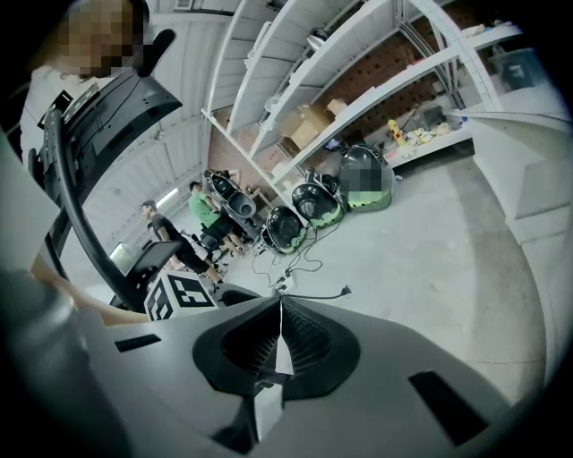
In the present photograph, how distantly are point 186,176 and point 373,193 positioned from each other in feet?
15.938

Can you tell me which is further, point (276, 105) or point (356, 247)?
point (276, 105)

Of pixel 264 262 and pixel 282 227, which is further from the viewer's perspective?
pixel 264 262

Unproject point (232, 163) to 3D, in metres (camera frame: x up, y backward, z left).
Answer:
(1.525, -2.816, 1.205)

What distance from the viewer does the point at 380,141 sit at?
39.94 inches

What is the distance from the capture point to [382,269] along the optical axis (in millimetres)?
465

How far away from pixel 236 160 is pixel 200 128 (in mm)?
1220

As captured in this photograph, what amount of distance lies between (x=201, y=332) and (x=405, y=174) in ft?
4.161

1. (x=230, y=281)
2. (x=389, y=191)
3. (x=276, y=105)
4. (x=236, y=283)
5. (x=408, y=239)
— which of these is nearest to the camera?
(x=408, y=239)

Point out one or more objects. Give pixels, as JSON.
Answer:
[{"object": "cable", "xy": [313, 297]}]

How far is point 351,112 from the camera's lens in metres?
0.642

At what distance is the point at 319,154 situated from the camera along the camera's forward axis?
5.338ft

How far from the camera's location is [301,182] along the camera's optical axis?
6.817ft

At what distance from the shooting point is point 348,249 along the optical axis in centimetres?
71.0

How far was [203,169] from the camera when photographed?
358.8 cm

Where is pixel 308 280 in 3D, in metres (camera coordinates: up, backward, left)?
(-0.301, -0.753, -0.140)

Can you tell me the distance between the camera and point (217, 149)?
9.051 feet

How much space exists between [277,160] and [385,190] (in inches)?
73.16
